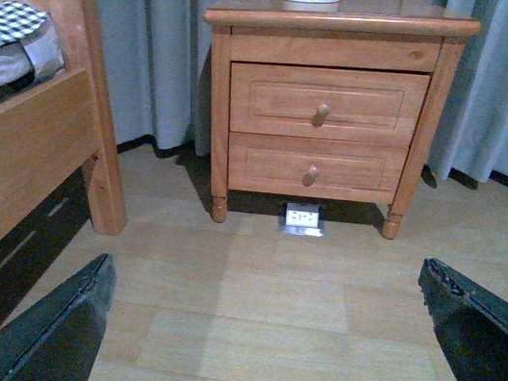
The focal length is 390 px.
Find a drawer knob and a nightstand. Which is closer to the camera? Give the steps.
Drawer knob: at (310, 177), depth: about 84.8 cm
Nightstand: at (331, 90), depth: about 74.6 cm
Depths: 74.6 < 84.8
Closer to the camera: nightstand
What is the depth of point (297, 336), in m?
0.678
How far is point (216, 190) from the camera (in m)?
0.909
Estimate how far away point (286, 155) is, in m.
0.837
